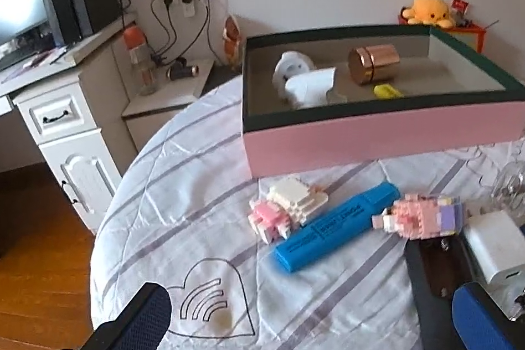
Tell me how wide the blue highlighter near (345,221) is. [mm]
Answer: approx. 25 mm
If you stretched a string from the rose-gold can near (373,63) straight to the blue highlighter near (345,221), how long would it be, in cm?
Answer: approx. 23.0 cm
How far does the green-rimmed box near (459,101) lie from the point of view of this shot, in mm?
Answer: approx. 276 mm
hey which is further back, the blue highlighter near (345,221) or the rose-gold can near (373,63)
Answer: the rose-gold can
